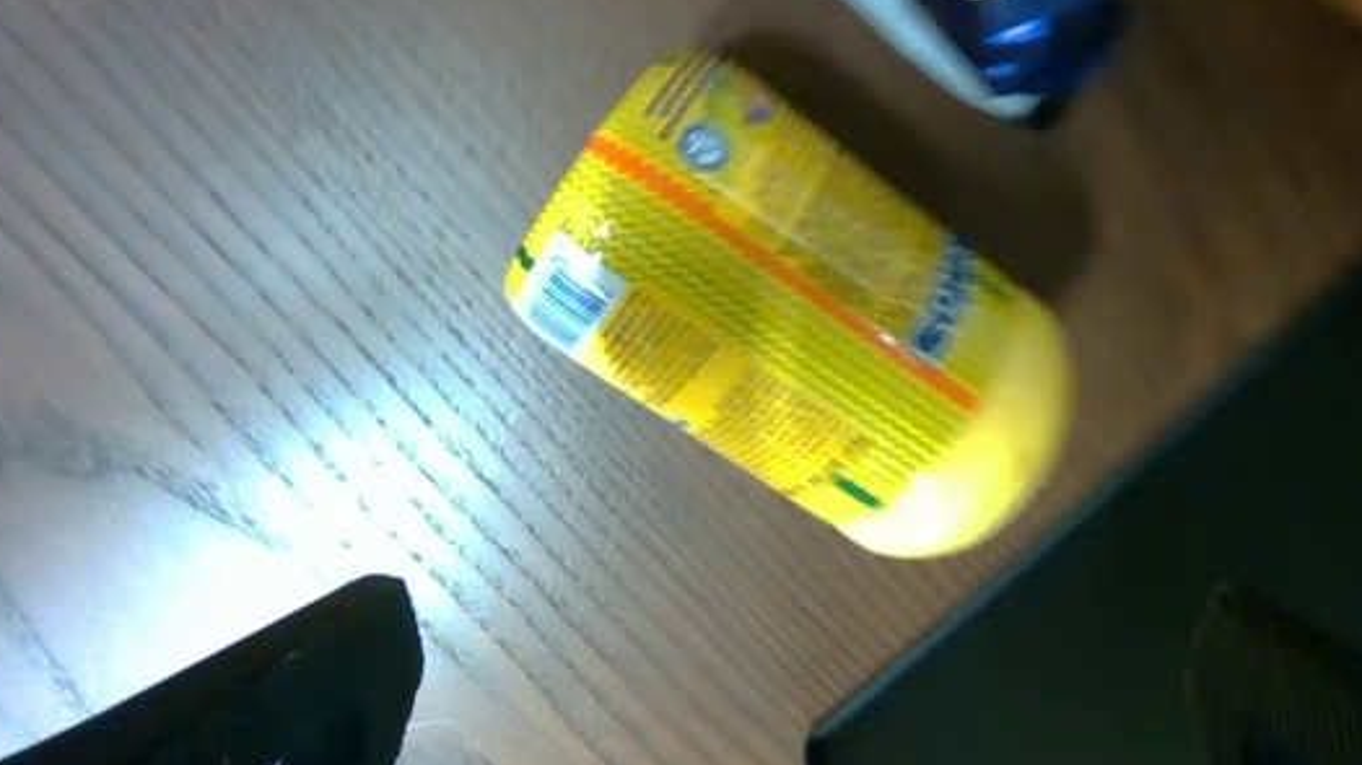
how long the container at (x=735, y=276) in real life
3.6 inches
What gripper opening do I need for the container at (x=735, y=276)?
2.1 inches
